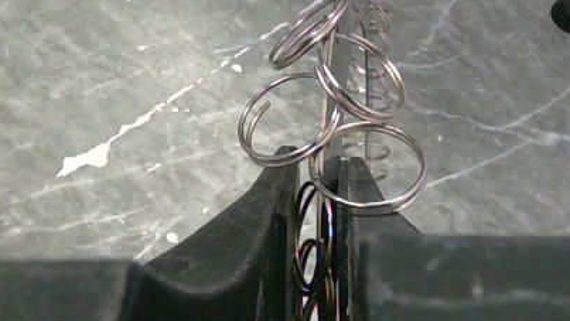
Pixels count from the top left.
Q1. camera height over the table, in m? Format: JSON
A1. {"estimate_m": 0.405}

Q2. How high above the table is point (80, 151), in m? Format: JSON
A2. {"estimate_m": 0.000}

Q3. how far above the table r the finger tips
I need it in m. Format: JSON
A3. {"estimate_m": 0.267}

